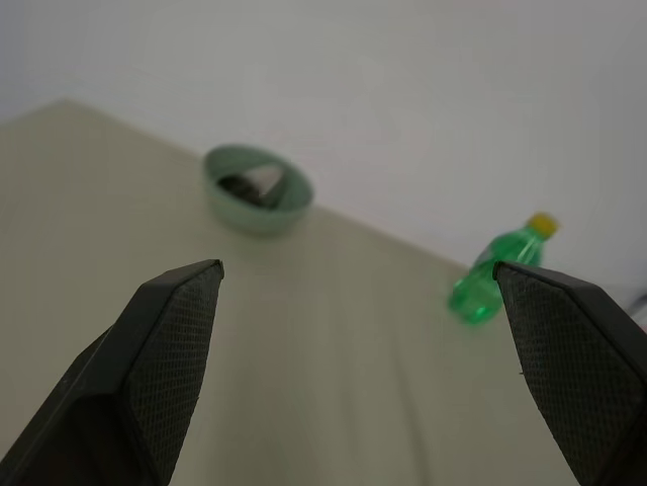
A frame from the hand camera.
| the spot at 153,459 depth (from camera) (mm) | 64 |
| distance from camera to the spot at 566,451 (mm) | 73 |
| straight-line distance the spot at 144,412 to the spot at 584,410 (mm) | 74 |
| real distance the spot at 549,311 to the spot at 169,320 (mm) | 73 |
